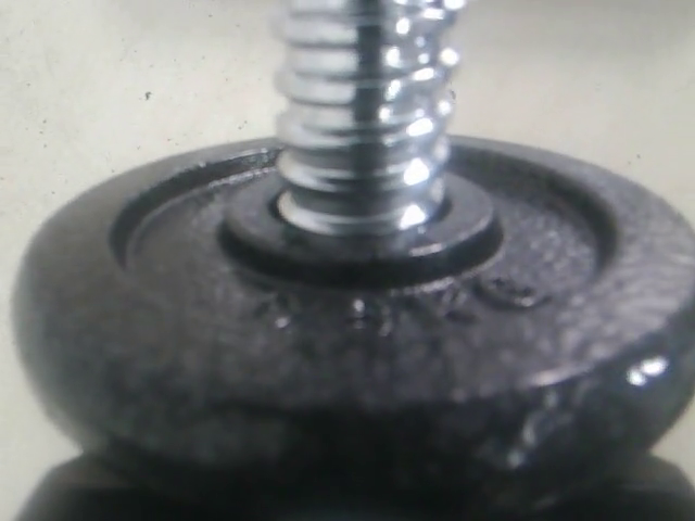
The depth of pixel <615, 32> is 24.9 cm.
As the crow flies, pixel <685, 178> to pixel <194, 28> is 23.3 cm.
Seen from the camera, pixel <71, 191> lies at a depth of 24.8 cm.
